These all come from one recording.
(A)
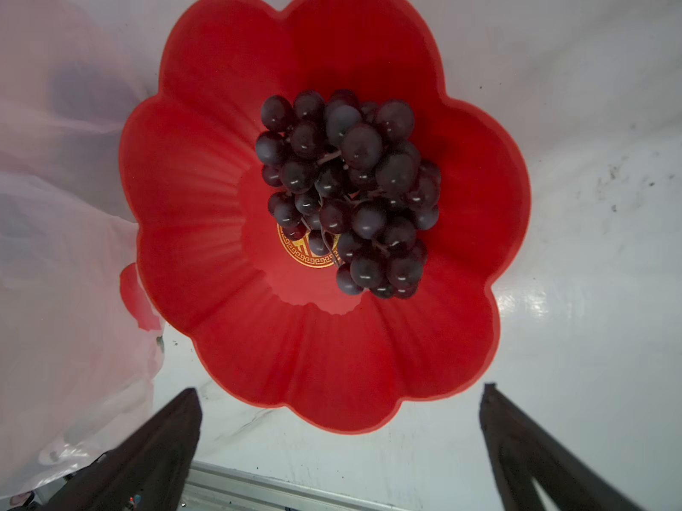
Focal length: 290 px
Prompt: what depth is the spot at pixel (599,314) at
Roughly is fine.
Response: 181 millimeters.

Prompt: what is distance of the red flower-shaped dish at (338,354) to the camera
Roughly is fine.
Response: 225 millimeters.

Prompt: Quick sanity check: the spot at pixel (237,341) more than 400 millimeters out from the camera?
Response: No.

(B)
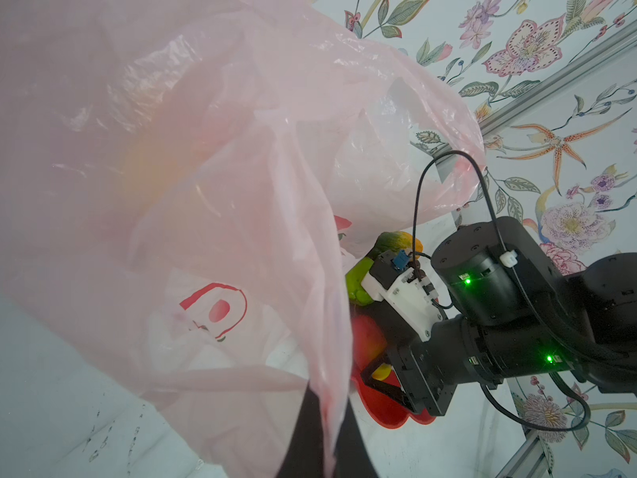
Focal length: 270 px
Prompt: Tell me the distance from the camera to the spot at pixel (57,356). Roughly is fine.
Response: 203 millimeters.

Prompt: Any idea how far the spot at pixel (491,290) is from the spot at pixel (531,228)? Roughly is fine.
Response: 652 millimeters.

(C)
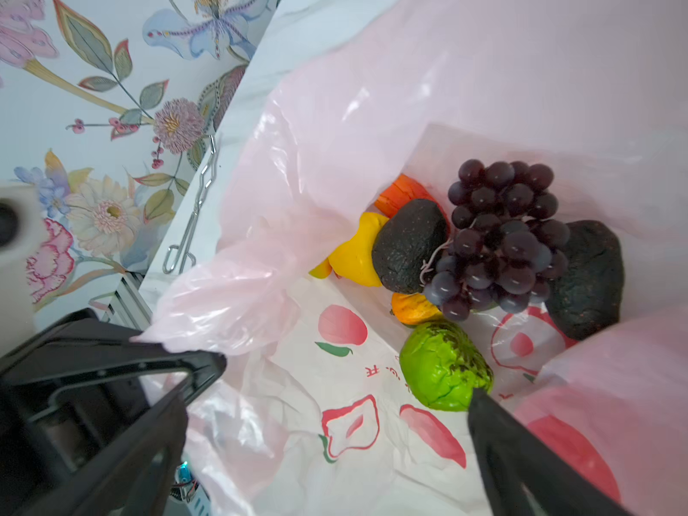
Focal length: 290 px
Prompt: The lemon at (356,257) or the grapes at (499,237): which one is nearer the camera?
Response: The grapes.

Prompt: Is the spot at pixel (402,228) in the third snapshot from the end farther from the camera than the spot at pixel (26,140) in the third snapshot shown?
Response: No.

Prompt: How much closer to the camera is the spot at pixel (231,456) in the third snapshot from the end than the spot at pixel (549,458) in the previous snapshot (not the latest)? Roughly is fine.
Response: 260 millimeters.

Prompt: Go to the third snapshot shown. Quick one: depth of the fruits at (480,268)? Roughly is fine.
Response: 194 millimeters.

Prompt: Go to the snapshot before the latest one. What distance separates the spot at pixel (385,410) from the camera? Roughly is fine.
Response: 314 millimeters.

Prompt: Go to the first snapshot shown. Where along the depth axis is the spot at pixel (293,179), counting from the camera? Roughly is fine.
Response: 153 millimeters.

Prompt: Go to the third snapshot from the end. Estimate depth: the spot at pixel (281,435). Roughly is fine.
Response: 308 millimeters.

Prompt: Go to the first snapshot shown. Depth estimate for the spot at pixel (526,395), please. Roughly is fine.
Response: 213 millimeters.

